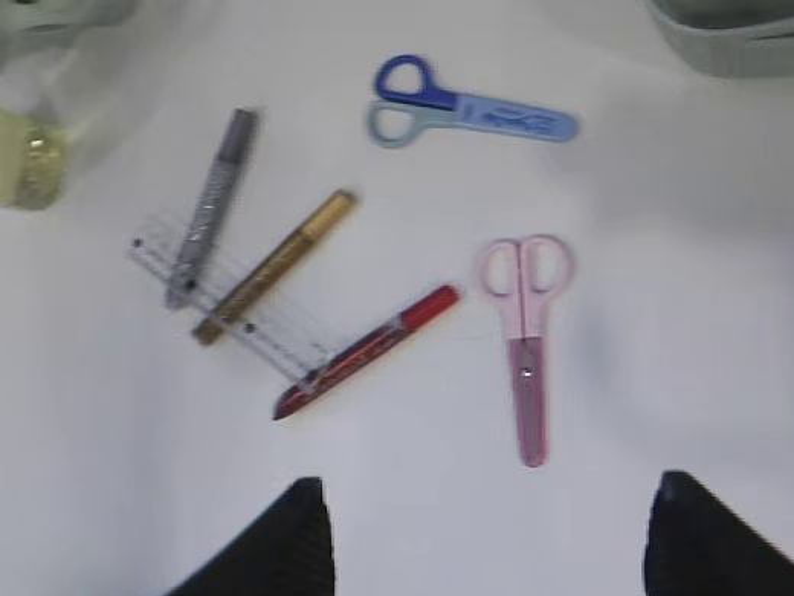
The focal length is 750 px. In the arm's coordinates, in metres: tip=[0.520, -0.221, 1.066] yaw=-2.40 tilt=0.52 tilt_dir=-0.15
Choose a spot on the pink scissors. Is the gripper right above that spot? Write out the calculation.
Pink scissors: at (527, 352)
Going straight down, the gripper lands at: (656, 371)
Offset right in the picture ≈ -0.068 m
Offset up in the picture ≈ 0.010 m
Picture right, in the arm's axes = (cos(yaw), sin(yaw)) = (cos(-2.40), sin(-2.40)) = (-0.737, -0.675)
Picture up, in the arm's axes = (-sin(yaw), cos(yaw)) = (0.675, -0.737)
Move = offset right × picture right + offset up × picture up = -0.068 × (-0.737, -0.675) + 0.010 × (0.675, -0.737) = (0.057, 0.039) m
New position = tip + move = (0.520, -0.221) + (0.057, 0.039) = (0.577, -0.182) m
Distance to move = √(0.057² + 0.039²) = 0.069 m
Lined up (within 0.02 m)? 0.069 ≥ 0.02, so no
